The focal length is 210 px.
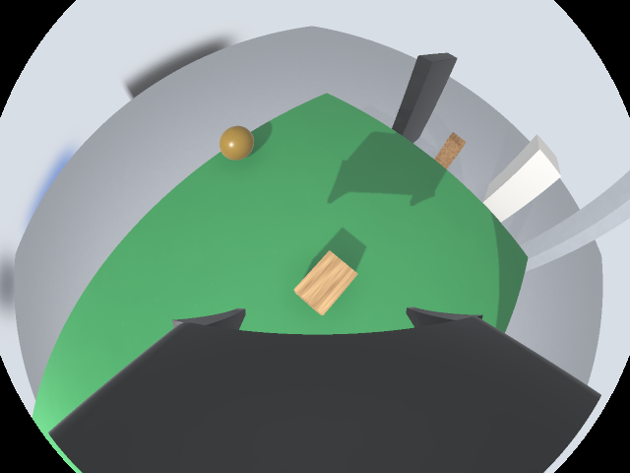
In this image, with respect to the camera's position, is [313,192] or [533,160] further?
[533,160]

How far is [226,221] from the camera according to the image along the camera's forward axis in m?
0.274

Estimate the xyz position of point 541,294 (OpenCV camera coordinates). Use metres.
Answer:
(2.177, 0.553, 1.093)

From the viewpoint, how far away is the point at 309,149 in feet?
1.078

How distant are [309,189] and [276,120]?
181mm

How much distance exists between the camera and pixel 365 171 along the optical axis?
31.4 centimetres

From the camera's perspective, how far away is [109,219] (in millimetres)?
1249

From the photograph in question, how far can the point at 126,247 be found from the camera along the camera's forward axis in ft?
0.824

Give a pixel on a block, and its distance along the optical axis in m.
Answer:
[325,283], 0.213 m

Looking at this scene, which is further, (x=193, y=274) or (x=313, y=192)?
(x=313, y=192)

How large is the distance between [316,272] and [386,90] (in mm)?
2674

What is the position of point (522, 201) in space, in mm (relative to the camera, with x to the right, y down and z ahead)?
(1643, -277, 1061)

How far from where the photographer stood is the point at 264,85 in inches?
76.62

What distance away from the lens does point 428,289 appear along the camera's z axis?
0.246m

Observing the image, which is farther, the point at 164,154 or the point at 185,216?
the point at 164,154

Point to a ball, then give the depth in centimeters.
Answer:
(236, 143), 27.2 centimeters

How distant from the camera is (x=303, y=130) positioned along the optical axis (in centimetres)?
34.7

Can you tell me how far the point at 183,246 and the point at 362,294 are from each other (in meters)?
0.251

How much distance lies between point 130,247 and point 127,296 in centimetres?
8.1
